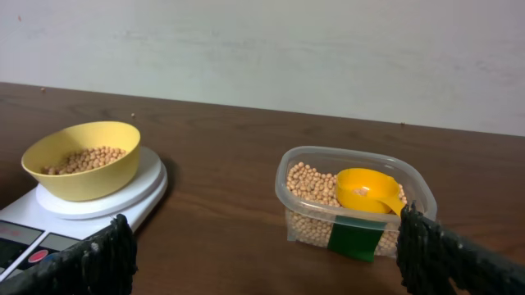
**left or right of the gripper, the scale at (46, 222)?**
Left, no doubt.

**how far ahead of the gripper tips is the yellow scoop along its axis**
17.6 cm from the fingertips.

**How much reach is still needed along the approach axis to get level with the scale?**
Something like 15.4 cm.

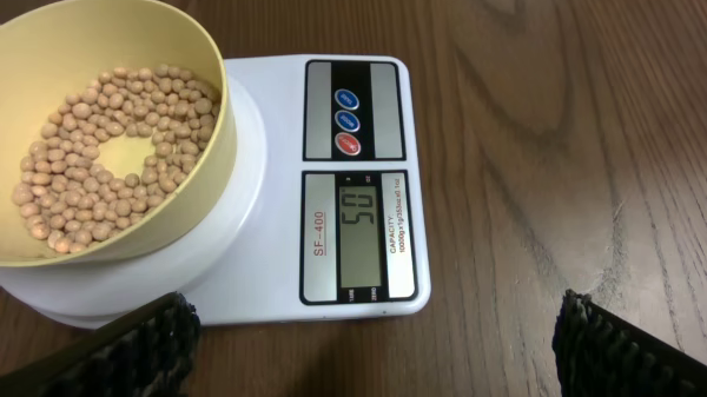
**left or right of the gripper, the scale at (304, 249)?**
Left, no doubt.

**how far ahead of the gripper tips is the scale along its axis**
8.3 cm from the fingertips.

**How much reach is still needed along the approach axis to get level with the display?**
Something like 9.7 cm.

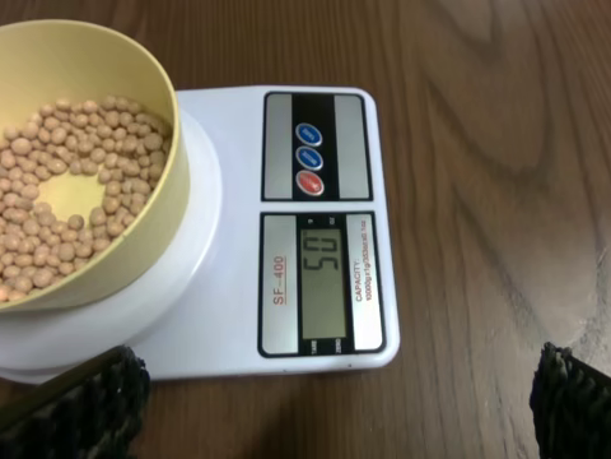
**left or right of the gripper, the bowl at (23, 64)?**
Left, no doubt.

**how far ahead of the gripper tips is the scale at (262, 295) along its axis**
8.3 cm from the fingertips.

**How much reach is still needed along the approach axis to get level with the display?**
Something like 7.9 cm.

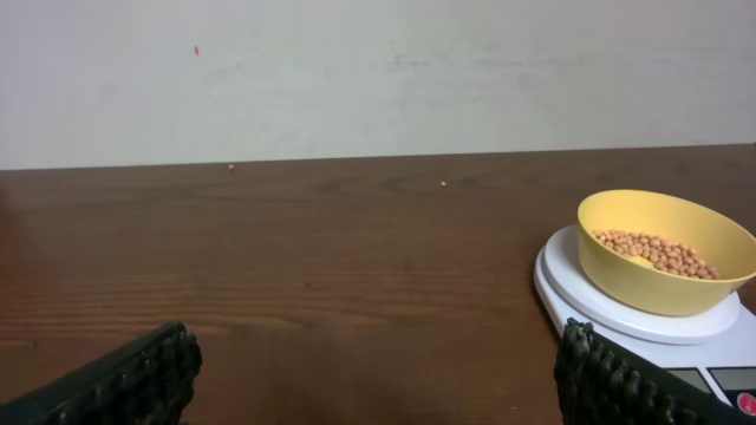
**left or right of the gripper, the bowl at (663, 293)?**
Right, no doubt.

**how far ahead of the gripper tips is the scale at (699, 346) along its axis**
13.0 cm from the fingertips.

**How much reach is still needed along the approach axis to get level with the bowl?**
Something like 13.6 cm.

